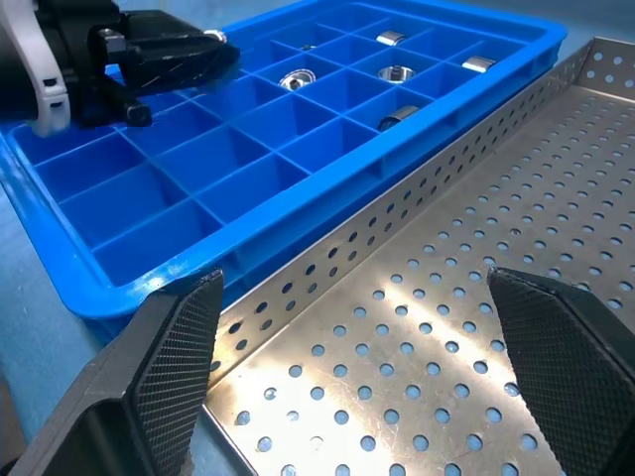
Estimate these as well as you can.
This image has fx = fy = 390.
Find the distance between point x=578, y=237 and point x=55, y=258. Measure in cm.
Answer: 28.4
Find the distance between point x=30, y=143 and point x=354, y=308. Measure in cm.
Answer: 24.6
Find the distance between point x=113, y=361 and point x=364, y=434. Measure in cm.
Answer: 13.8
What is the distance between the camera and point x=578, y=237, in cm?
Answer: 24.0
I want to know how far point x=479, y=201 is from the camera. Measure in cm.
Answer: 26.7
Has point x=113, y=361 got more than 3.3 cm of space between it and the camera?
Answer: yes
